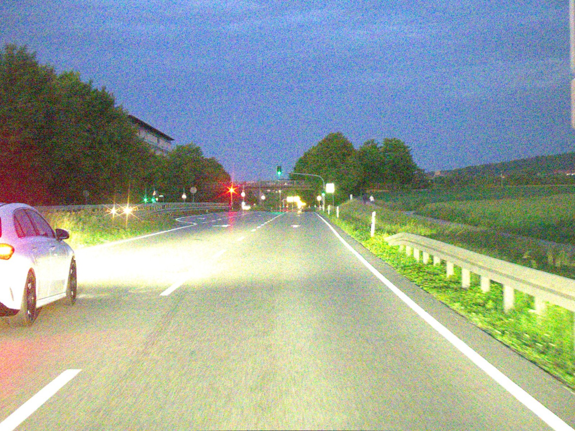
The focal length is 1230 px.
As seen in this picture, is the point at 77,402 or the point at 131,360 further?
the point at 131,360

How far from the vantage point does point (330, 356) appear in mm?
11702

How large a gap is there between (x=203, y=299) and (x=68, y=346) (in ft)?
19.0

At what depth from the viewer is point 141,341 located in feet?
41.9

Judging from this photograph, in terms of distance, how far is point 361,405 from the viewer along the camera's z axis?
8.99 metres

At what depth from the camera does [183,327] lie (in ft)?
46.1

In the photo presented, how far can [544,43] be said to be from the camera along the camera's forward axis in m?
14.4

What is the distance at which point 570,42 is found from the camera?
14315 mm

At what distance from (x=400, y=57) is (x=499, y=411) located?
6.95 metres

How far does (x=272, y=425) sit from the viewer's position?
8.23 meters

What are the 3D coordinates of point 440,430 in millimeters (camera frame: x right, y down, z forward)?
(999, 1402, 8072)

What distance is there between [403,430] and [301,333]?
18.6 feet

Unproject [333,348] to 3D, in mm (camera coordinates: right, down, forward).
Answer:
(458, 1317, 12223)

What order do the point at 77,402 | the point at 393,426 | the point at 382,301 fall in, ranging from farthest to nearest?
the point at 382,301, the point at 77,402, the point at 393,426

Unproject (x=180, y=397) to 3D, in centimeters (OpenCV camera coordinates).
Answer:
(-81, 137, 930)

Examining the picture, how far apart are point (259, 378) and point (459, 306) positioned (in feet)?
24.7

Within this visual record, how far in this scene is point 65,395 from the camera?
9.37 m

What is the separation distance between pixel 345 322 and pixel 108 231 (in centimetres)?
2877

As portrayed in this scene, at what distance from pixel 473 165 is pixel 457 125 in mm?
510

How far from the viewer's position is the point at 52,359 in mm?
11292

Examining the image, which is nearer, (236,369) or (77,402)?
(77,402)

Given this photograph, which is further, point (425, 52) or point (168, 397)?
point (425, 52)

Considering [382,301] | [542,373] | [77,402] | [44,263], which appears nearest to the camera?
[77,402]
